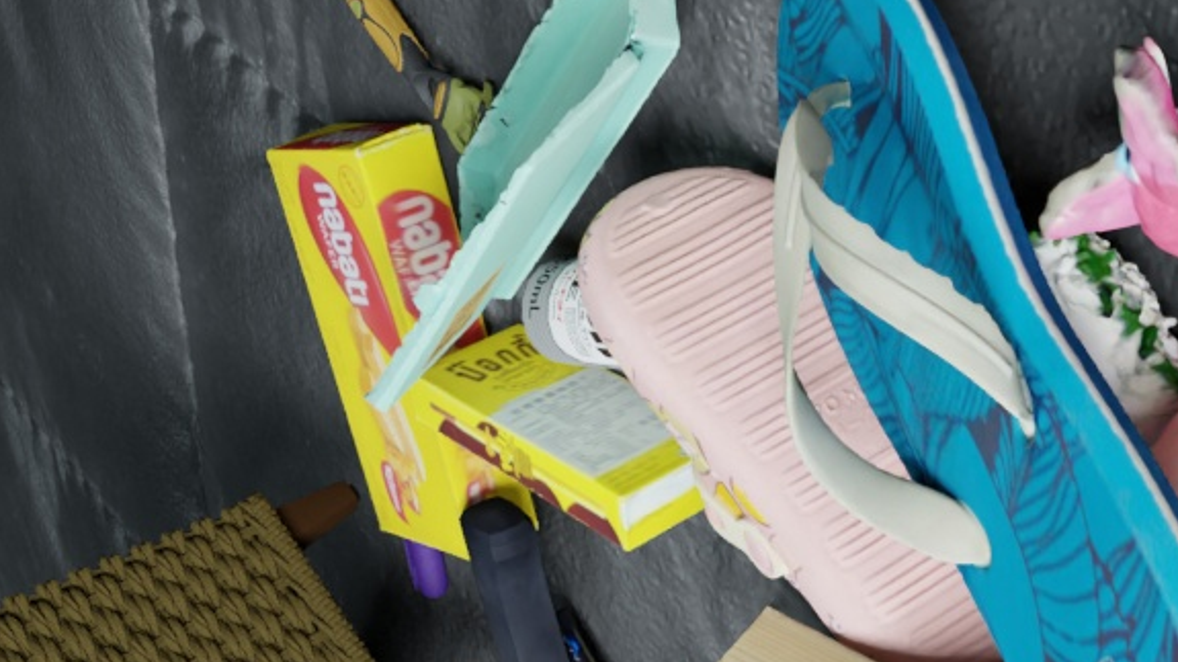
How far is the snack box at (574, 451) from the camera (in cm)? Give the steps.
Edges: (453, 351), (698, 514)
Physical span ≈ 12.0 cm
Span in pixels = √((698 - 453)² + (514 - 351)²) = 294 px
Focal length ≈ 1880 px
Distance from the camera = focal length × physical span / span in pixels = 1880 × 12.0 / 294 = 76.7 cm
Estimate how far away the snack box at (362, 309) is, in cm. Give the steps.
Edges: (345, 125), (461, 558)
Physical span ≈ 21.0 cm
Span in pixels = √((461 - 345)² + (558 - 125)²) = 448 px
Distance from the camera = focal length × physical span / span in pixels = 1880 × 21.0 / 448 = 88.1 cm
